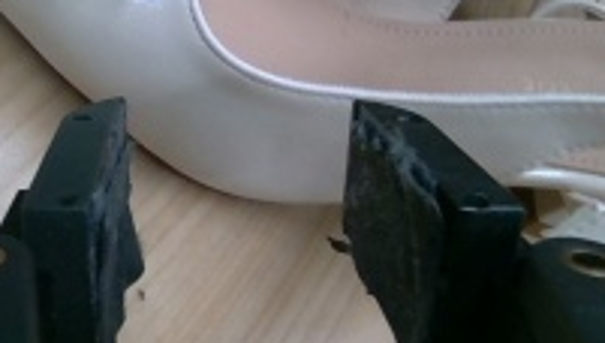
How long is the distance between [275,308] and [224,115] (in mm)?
50

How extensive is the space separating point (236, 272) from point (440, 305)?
7.8 cm

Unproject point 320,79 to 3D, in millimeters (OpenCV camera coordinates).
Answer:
(3, -21, 151)

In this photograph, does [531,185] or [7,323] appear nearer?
[7,323]

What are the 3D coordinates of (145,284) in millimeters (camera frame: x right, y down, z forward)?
(-34, 25, 139)

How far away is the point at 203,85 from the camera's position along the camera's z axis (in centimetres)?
12.8

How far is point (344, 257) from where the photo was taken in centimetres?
17.3

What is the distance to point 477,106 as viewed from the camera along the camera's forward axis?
0.12m

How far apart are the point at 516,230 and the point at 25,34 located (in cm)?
10.5

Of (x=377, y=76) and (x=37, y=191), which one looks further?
(x=377, y=76)

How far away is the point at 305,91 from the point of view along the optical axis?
0.422 feet

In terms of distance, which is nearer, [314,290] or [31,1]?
[31,1]

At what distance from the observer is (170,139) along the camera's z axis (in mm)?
137

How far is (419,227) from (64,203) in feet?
0.14

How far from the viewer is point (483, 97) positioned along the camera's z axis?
12.3 centimetres

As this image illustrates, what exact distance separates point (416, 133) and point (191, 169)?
0.213ft

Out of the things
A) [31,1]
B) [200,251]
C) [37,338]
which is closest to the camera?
[37,338]

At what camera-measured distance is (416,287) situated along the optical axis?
0.285ft

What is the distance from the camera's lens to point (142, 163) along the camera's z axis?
149mm

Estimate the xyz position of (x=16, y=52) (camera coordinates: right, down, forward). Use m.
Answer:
(-0.066, -0.028, 0.141)

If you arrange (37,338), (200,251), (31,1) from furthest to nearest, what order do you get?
1. (200,251)
2. (31,1)
3. (37,338)

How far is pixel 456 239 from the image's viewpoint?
0.08 meters

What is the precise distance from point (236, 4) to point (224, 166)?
0.131 feet
